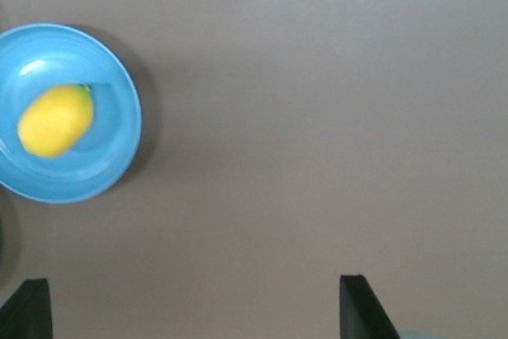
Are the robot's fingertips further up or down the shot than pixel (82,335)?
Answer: up
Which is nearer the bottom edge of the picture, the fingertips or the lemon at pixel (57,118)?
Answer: the fingertips
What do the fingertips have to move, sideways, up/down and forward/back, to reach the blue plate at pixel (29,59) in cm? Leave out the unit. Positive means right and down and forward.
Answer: (-20.6, -6.6, 39.1)
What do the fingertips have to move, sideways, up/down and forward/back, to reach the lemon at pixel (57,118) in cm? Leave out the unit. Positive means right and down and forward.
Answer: (-16.0, -0.7, 33.8)
